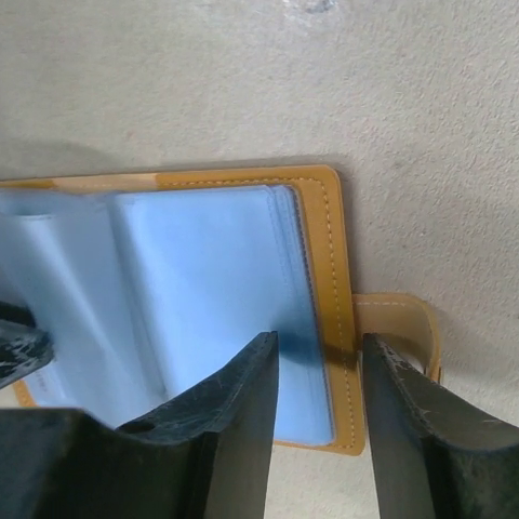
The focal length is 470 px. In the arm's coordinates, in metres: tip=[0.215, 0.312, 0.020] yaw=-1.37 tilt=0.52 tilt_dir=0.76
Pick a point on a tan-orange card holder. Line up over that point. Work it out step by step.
Tan-orange card holder: pixel (393, 314)
Spot straight below the gripper: (325, 340)
Offset right in the picture ~ 0.021 m
Offset up in the picture ~ 0.012 m
Picture right, in the arm's axes = (cos(yaw), sin(yaw)) = (cos(-1.37), sin(-1.37)) = (0.199, -0.980)
Picture up, in the arm's axes = (-sin(yaw), cos(yaw)) = (0.980, 0.199)
Move = offset right * picture right + offset up * picture up = 0.021 * (0.199, -0.980) + 0.012 * (0.980, 0.199) = (0.016, -0.018) m
Target = tip + move = (0.215, 0.312) + (0.016, -0.018) = (0.231, 0.294) m
Distance to move = sqrt(0.016**2 + (-0.018)**2) = 0.024 m
Already lined up (within 0.02 m)? 0.024 >= 0.02, so no
